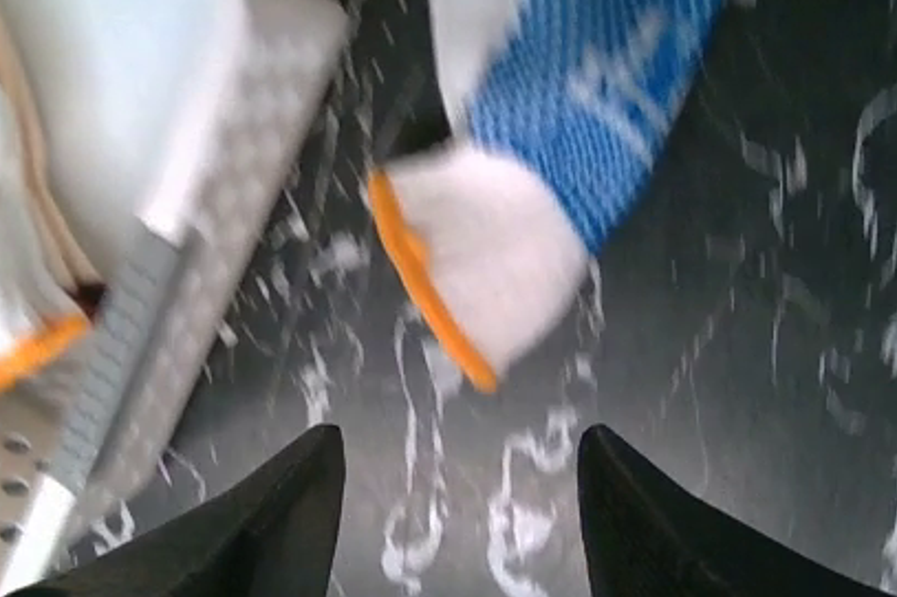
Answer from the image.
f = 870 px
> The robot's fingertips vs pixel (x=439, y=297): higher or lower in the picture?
lower
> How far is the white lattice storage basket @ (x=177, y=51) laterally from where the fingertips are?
left by 9.4 centimeters
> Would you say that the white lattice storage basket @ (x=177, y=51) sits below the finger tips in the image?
no
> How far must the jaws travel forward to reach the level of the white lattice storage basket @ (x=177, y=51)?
approx. 16.5 centimeters
